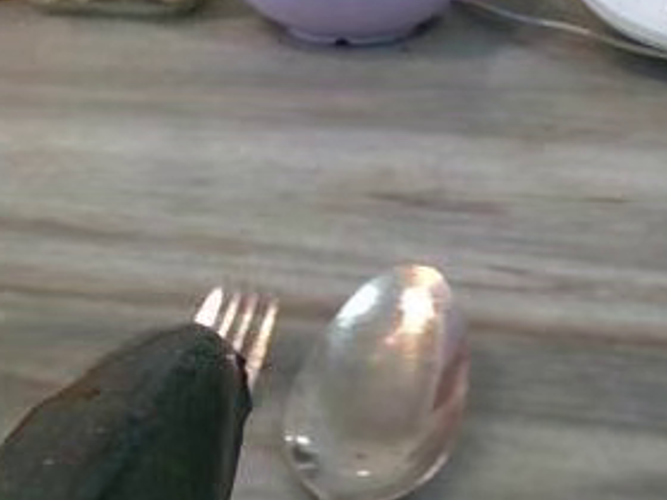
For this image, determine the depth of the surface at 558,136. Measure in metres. 0.382 m.
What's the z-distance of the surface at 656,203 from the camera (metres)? 0.326 m.
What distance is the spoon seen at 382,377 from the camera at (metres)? 0.215 m.
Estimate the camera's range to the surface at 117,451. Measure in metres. 0.075 m.
